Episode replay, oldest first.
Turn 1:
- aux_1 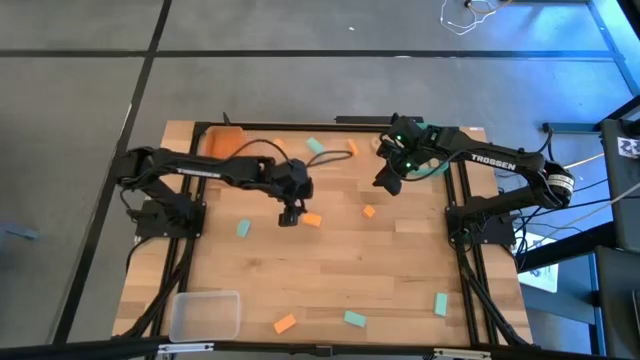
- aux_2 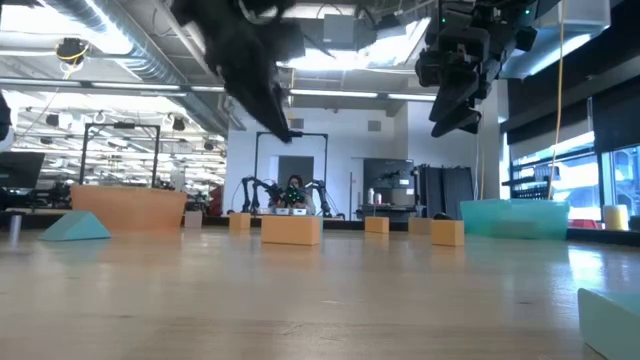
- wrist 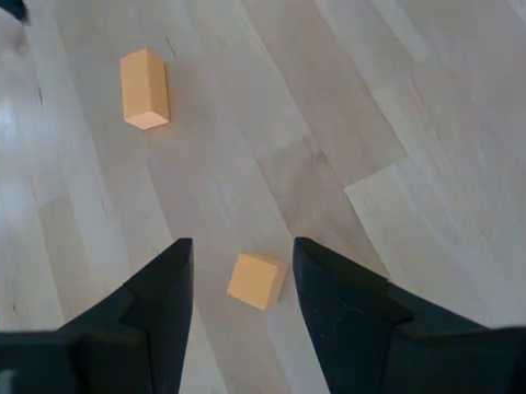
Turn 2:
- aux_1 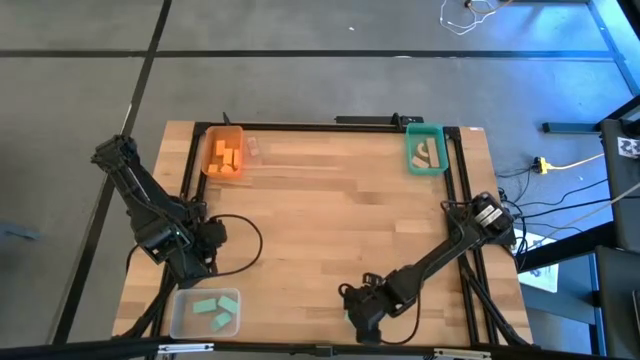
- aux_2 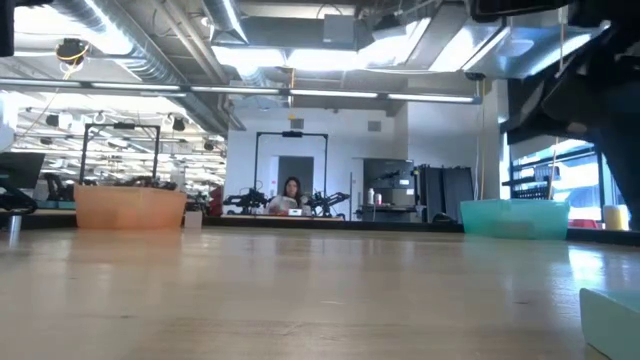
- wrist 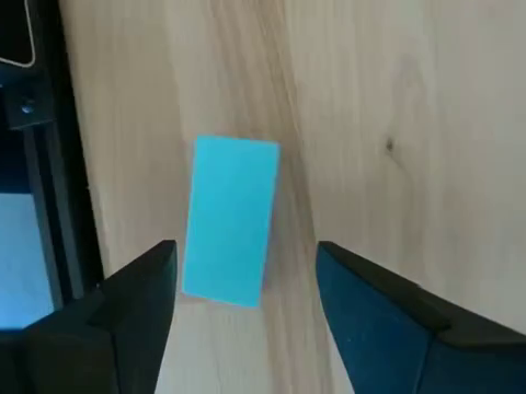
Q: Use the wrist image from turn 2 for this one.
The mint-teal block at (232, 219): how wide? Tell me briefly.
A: Side to side, the width of the mint-teal block at (232, 219) is about 1.2 in.
